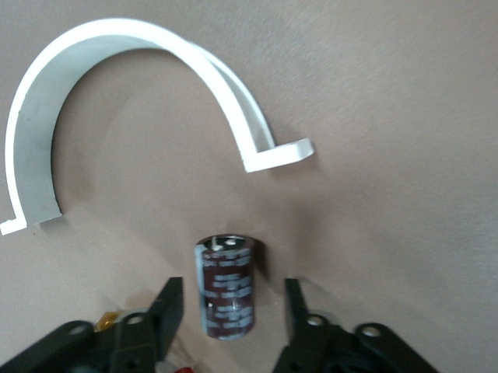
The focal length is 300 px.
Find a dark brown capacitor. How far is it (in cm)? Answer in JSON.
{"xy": [227, 292], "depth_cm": 14.7}
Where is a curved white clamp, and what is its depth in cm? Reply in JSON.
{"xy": [87, 50], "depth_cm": 16.0}
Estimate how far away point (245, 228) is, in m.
0.165
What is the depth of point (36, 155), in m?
0.188
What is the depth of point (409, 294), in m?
0.145
